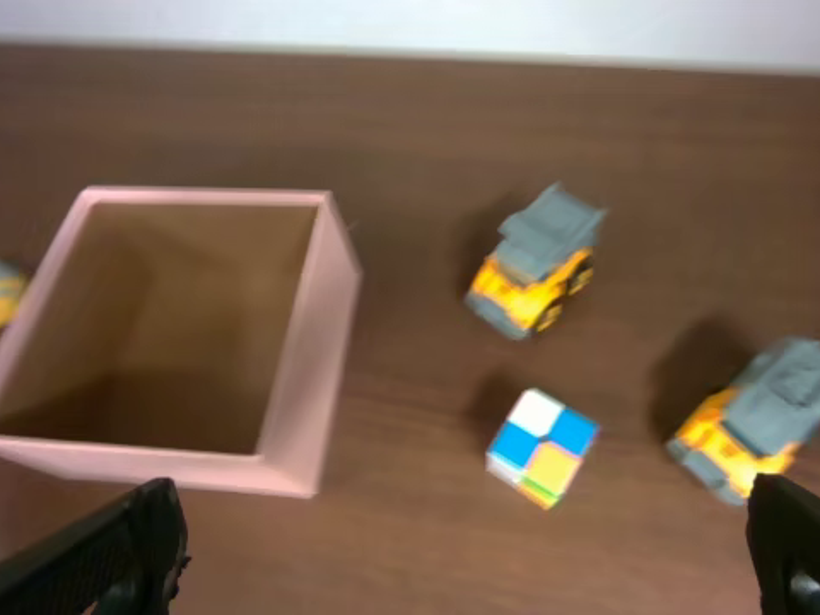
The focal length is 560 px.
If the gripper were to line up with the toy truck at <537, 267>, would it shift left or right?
The toy truck at <537, 267> lies to the gripper's right.
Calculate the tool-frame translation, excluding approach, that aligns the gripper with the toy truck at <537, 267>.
The sideways and vertical offset from the gripper's axis to the toy truck at <537, 267> is 2.3 inches right and 2.6 inches down.
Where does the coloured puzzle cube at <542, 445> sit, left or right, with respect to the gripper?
With respect to the fingers, the coloured puzzle cube at <542, 445> is located on the right.
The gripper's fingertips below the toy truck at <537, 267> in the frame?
Yes.
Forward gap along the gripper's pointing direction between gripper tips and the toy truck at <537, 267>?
The remaining forward travel before the fingers are even with the toy truck at <537, 267> is 11.4 inches.
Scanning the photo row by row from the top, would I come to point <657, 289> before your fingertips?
Yes.
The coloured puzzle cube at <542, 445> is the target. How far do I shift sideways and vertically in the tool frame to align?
The sideways and vertical offset from the gripper's axis to the coloured puzzle cube at <542, 445> is 2.2 inches right and 5.9 inches down.
